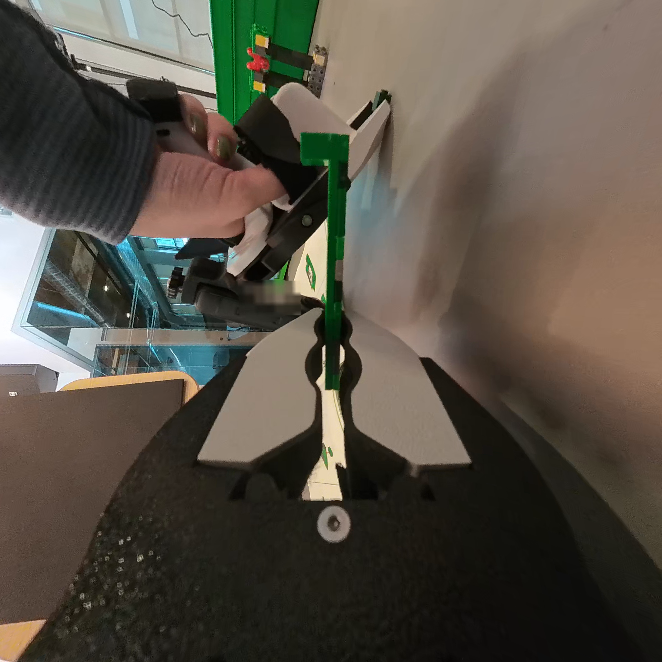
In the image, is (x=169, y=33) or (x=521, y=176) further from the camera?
(x=169, y=33)

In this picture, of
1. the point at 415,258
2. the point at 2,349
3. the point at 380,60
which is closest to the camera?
the point at 415,258

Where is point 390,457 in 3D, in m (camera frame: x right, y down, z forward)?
(0.014, 0.030, 0.065)

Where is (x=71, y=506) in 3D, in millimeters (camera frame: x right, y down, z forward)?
(-359, 243, 385)

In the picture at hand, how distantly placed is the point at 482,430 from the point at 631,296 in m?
0.05

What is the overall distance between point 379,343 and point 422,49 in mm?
160

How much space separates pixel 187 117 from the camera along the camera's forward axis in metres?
0.16

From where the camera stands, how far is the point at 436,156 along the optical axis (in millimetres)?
133

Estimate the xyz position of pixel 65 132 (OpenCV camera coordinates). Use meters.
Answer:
(-0.123, -0.092, 0.129)

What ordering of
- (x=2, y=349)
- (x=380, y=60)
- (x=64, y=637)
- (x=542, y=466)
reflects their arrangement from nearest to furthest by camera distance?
1. (x=64, y=637)
2. (x=542, y=466)
3. (x=380, y=60)
4. (x=2, y=349)

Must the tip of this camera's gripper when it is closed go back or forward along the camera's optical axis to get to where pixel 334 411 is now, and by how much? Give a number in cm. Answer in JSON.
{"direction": "forward", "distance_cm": 7.2}

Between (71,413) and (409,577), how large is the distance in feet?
1.89

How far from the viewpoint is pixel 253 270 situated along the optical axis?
186 mm

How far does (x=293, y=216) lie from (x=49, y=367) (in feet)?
13.77

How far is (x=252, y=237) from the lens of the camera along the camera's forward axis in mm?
185

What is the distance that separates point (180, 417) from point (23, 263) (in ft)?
11.30

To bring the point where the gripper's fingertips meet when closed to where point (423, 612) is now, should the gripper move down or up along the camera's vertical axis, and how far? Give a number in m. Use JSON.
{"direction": "down", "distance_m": 0.050}

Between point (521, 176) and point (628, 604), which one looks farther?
point (521, 176)

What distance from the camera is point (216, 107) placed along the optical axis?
346.0 cm

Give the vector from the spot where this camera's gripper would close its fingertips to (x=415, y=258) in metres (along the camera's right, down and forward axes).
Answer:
(0.045, -0.030, 0.003)

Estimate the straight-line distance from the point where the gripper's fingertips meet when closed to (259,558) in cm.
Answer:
11.0

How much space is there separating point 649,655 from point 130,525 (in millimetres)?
114

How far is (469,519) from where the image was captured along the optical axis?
0.05m

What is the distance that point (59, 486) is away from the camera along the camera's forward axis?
15.51 inches

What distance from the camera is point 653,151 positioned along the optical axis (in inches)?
2.48

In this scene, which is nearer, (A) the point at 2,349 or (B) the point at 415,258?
(B) the point at 415,258

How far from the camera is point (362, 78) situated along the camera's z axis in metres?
0.22
